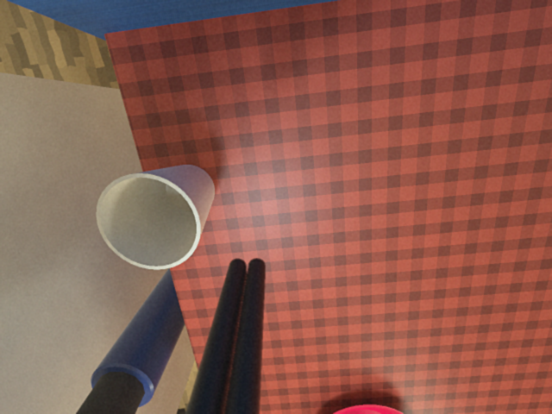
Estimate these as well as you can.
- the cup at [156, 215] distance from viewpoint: 27.9 centimetres.
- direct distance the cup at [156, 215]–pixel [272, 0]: 22.4 centimetres.
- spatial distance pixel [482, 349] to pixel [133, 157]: 87.3 centimetres.
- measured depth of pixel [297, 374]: 39.9 centimetres.
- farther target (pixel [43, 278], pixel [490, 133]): Pixel [43, 278].
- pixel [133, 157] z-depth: 78.0 centimetres.
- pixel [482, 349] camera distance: 37.7 centimetres.
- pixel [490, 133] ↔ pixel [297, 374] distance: 39.2 centimetres.
